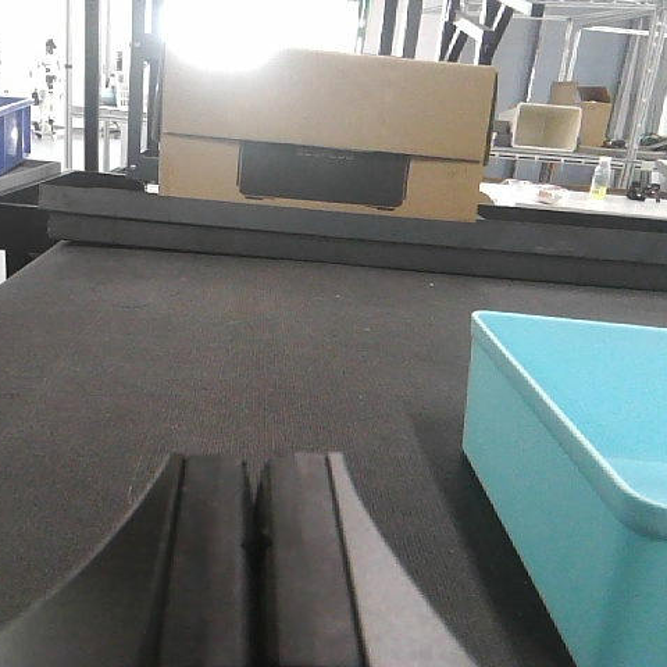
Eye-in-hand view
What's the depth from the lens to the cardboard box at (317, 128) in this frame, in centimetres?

94.2cm

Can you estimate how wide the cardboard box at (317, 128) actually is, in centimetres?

20.9cm

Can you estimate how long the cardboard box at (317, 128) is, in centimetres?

45.7cm

